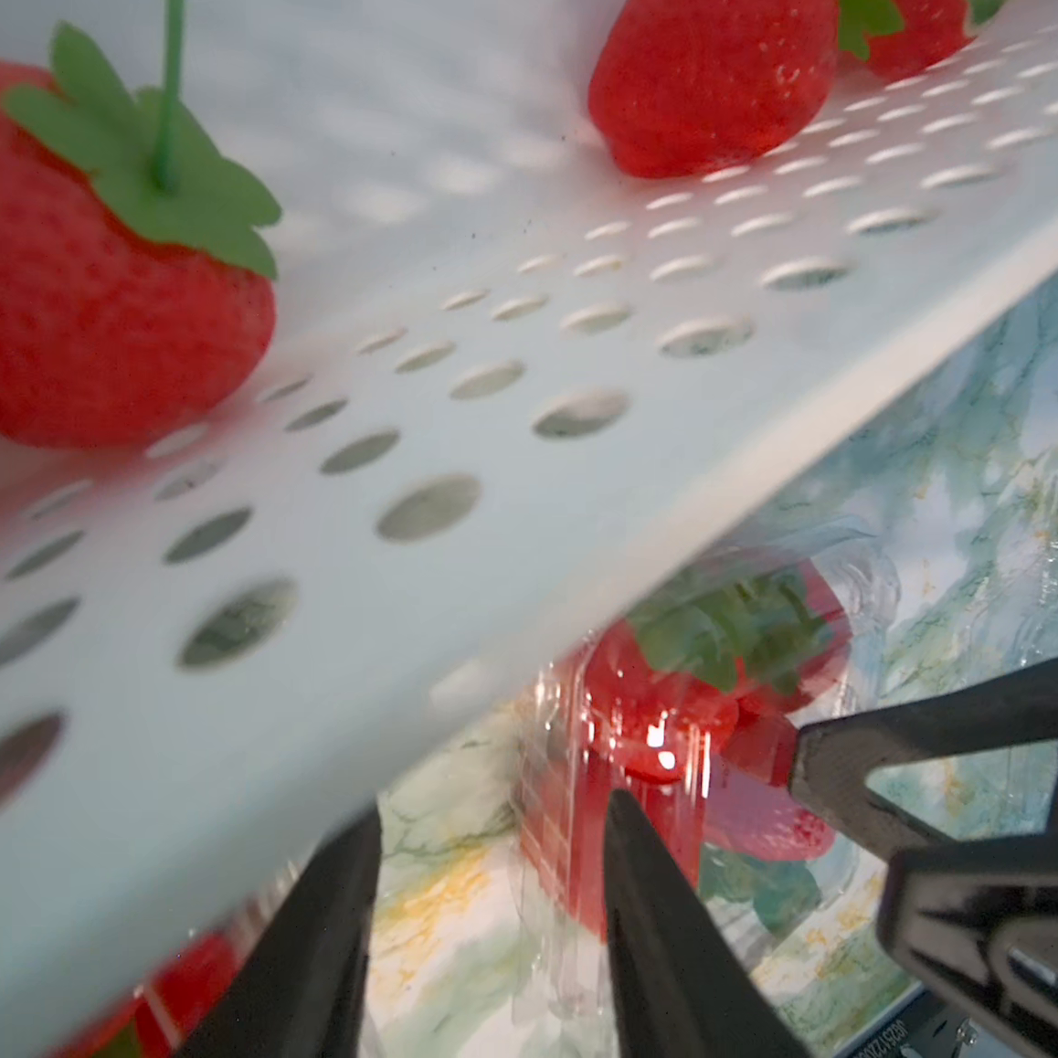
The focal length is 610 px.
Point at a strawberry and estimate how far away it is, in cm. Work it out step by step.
Location: (715, 66)
Edge pixels: (595, 69), (834, 69)
Size in pixels = 834 - 595 = 239 px
Real size ~ 3.9 cm
Depth = focal length * real size / size in pixels = 610 * 3.9 / 239 = 10.0 cm
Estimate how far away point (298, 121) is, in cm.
9.8
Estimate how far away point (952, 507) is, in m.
0.240
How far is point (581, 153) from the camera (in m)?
0.124
